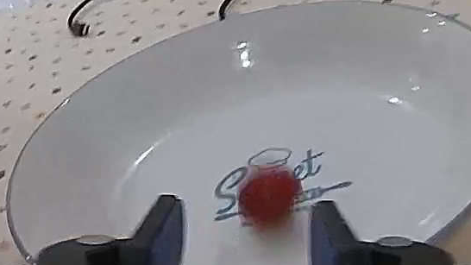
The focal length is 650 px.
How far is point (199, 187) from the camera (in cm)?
27.6
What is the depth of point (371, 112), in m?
0.29
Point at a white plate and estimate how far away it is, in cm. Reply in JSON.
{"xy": [395, 113], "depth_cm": 28.1}
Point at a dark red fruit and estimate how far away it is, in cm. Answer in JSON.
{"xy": [270, 191], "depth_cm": 24.1}
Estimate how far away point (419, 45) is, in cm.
28.9
